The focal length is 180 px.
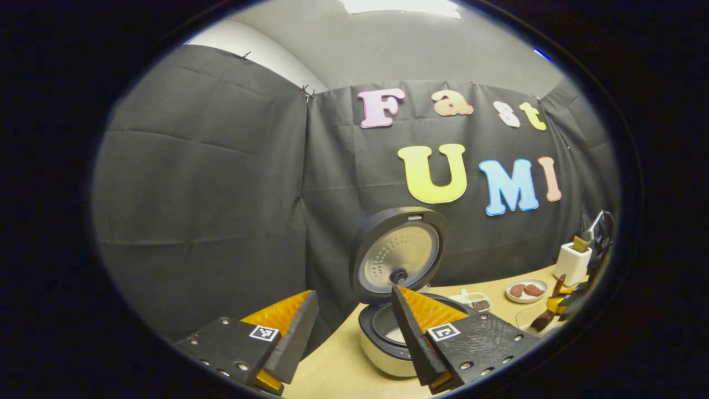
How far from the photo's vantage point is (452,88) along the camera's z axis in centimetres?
86.0

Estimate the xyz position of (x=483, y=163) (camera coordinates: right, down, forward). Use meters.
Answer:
(0.686, -0.235, 0.742)

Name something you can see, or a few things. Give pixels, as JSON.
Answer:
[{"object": "spoon", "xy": [546, 317]}]

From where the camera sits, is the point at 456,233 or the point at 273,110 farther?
the point at 273,110

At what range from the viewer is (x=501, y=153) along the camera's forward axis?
2.324 feet

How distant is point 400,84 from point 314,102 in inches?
26.41

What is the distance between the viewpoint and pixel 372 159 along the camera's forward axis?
91.7 centimetres

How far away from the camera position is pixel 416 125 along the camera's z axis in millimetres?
886

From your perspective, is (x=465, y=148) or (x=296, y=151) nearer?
(x=465, y=148)

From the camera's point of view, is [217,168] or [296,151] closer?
[217,168]

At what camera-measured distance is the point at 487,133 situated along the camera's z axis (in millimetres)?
746

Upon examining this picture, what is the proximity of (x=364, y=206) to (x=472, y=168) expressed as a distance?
620 mm

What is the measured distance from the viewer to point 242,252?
0.600 metres

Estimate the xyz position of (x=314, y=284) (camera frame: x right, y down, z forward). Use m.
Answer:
(-0.236, 0.551, 0.925)

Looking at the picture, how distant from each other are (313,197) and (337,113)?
2.190 feet

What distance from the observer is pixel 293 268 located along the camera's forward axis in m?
0.844

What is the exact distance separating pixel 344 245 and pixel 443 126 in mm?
941

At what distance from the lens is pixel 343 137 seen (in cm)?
99.9
